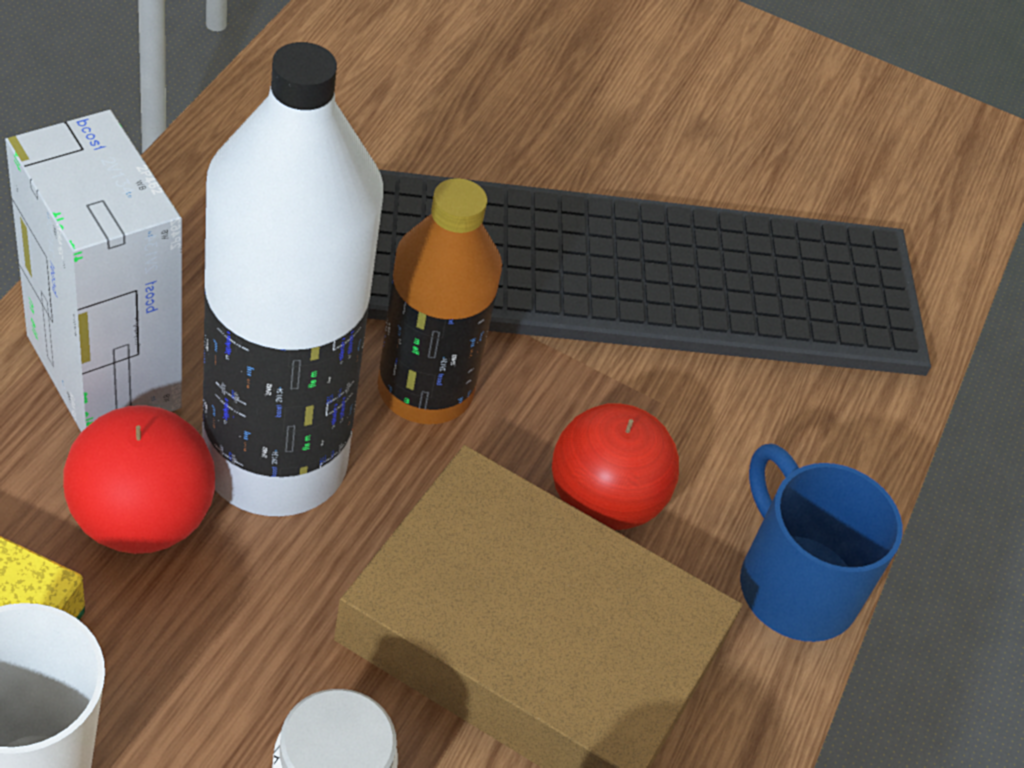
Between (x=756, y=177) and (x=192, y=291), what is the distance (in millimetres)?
430

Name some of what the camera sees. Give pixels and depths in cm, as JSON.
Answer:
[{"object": "bottle", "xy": [287, 291], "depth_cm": 83.1}, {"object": "box", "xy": [98, 266], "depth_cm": 88.6}]

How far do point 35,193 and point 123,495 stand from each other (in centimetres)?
16.9

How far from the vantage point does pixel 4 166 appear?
2.07 metres

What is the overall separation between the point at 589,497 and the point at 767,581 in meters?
0.12

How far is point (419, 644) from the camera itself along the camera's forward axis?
893mm

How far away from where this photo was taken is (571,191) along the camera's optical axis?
46.32 inches

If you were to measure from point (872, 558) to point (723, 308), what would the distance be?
0.22 m

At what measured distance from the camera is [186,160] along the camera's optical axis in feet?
3.80

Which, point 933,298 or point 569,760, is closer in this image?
point 569,760

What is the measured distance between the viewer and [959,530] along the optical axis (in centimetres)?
194.0

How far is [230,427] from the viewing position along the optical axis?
93.0 cm

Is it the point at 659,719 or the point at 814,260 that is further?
the point at 814,260

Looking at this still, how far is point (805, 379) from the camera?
111.8 cm

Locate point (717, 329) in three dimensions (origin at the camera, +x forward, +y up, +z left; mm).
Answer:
(1112, 36, -137)

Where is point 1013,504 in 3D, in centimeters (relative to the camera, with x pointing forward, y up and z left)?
(197.7, -14.3, -59.7)

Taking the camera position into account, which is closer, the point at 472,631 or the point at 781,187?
the point at 472,631

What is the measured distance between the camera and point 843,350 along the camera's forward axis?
3.677ft
